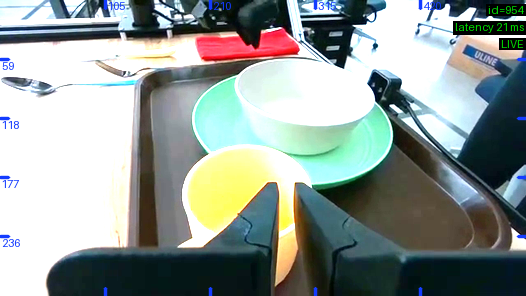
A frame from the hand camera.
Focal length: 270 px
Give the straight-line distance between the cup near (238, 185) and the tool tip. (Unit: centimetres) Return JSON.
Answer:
{"estimate_cm": 12.0}
